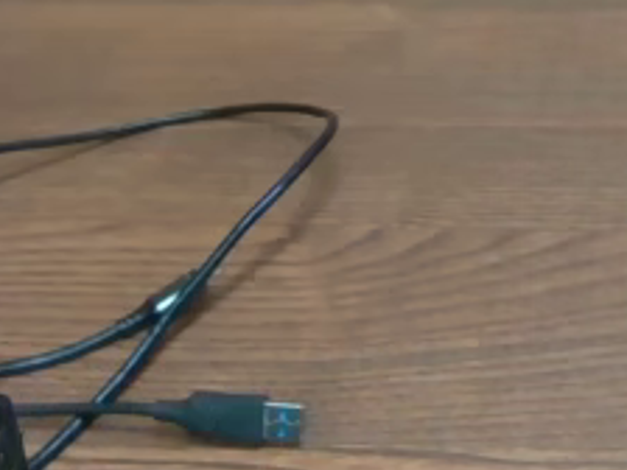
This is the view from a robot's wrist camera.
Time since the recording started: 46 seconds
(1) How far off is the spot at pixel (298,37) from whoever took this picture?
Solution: roughly 22.8 inches
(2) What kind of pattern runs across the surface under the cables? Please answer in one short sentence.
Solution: The brown surface has streaky wood grain lines.
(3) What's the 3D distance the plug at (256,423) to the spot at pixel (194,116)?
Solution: roughly 9.0 inches
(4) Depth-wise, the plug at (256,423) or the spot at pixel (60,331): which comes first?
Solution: the plug at (256,423)
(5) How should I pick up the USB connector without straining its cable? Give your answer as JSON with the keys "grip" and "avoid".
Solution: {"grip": "the dark plastic housing behind the metal tip", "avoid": "pulling on the thin cable"}
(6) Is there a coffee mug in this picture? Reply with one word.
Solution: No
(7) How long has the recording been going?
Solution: 46 seconds
